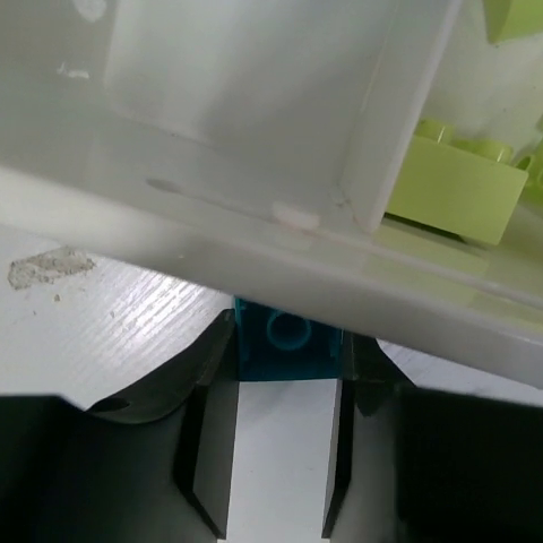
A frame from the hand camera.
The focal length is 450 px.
**Are my fingertips within 14 cm of the slanted white container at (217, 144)? Answer in JSON.**
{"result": true}

